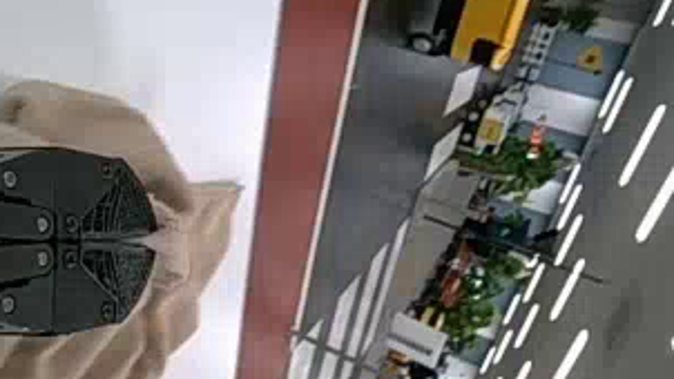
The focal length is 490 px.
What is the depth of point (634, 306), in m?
4.983
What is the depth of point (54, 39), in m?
0.319
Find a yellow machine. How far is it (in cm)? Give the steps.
Pixel: (476, 45)
Edges: (466, 8), (521, 25)
Size in pixels = √((521 - 466)² + (25 - 8)²) = 58 px
Physical size ≈ 41.4 cm
Depth = focal length × physical size / size in pixels = 490 × 41.4 / 58 = 349.8 cm
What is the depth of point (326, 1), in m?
2.404
